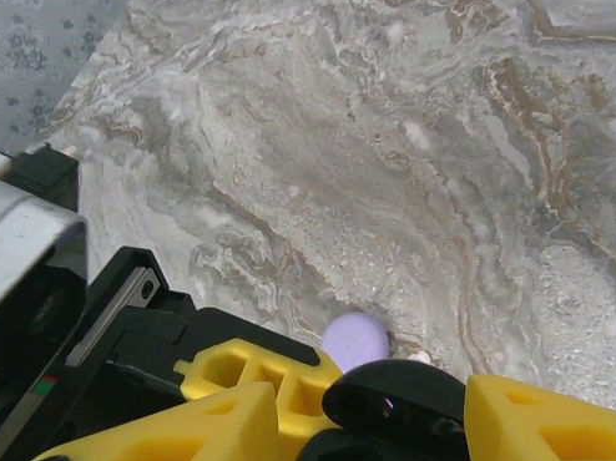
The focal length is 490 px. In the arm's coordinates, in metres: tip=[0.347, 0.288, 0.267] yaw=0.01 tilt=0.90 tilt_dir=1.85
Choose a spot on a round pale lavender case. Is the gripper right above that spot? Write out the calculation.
Round pale lavender case: at (356, 339)
Spot straight below the gripper: (405, 405)
Gap right in the image ≈ -0.087 m
Gap up in the image ≈ 0.052 m
Image right, in the arm's axes = (cos(yaw), sin(yaw)) = (cos(0.01), sin(0.01)) = (1.000, 0.010)
Image up, in the arm's axes = (-sin(yaw), cos(yaw)) = (-0.010, 1.000)
Move = gap right × image right + gap up × image up = -0.087 × (1.000, 0.010) + 0.052 × (-0.010, 1.000) = (-0.088, 0.051) m
Goal = tip + move = (0.347, 0.288) + (-0.088, 0.051) = (0.259, 0.339) m
Distance to move = √((-0.088)² + 0.051²) = 0.102 m
Lined up (within 0.02 m)? 0.102 ≥ 0.02, so no
